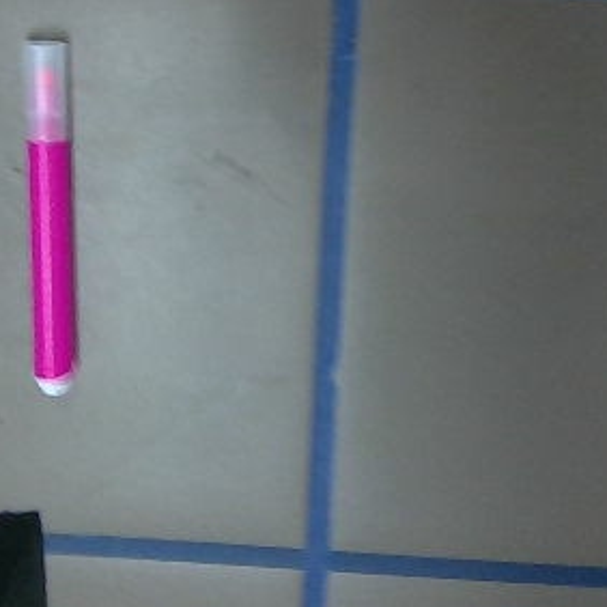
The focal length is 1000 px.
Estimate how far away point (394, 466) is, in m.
0.403
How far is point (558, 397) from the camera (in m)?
0.394
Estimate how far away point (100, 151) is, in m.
0.377
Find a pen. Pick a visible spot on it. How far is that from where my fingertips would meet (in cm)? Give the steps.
Where the fingertips would meet: pixel (341, 527), depth ≈ 16.0 cm
Pen: pixel (46, 57), depth ≈ 36.5 cm
Ahead = object depth - fingertip depth = 36.5 - 16.0 = 20.5 cm
Right of the fingertips ≈ -9.2 cm
Down from the fingertips ≈ -9.9 cm
Distance = √(ahead² + right² + down²) = √(20.5² + (-9.2)² + (-9.9)²) = 24.6 cm
